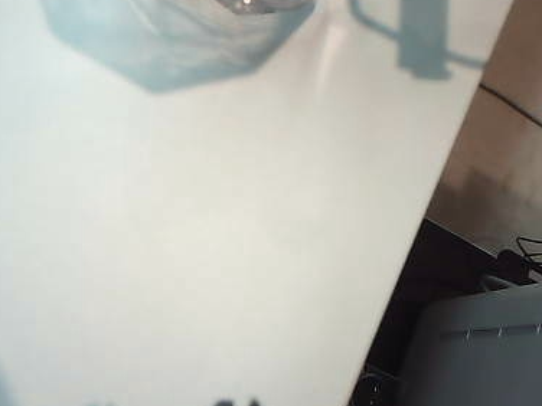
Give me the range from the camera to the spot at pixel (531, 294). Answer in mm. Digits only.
641

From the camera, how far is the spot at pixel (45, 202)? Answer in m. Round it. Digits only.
0.19

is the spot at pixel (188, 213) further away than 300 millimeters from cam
nope

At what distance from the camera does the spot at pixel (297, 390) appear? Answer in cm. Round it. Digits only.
20

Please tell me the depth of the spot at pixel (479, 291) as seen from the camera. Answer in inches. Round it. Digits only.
34

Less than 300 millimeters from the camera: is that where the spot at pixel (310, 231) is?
yep

